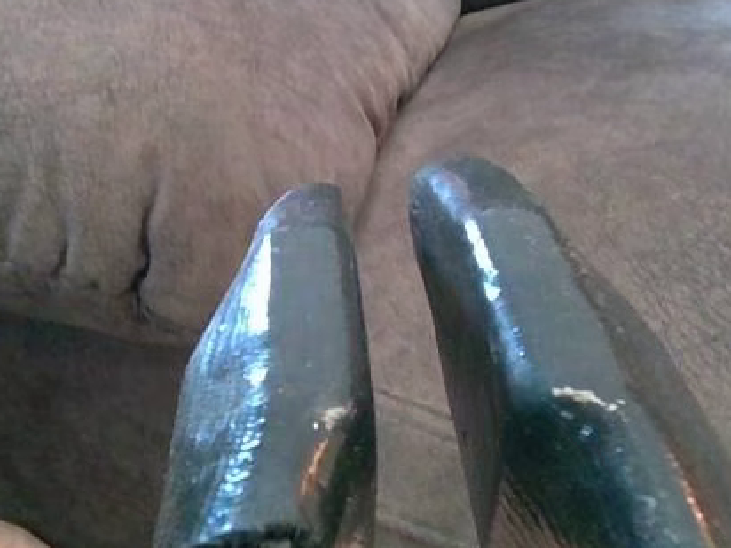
What distance separates the surface at column 579, row 52 from the camera (inches)? Format: JSON
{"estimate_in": 16.0}
how far is it the surface at column 105, row 288 to the surface at column 322, row 75
(in inches) Format: JSON
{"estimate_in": 5.0}
How far from the camera would you say the surface at column 109, row 281 is (inches)? Format: JSON
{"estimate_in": 8.2}
Tell me how far into the scene the surface at column 417, row 394 sits, measured from the camera. (in inches) Format: JSON
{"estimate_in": 9.9}
how far away is the surface at column 513, row 245 from the camera in this shot
(in inches) Format: JSON
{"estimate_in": 2.8}
Depth of the surface at column 322, row 75 from the viewer (inches)? Format: JSON
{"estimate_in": 11.1}
Depth to the surface at column 309, row 334, please. (in inches) Format: JSON
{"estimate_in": 2.5}
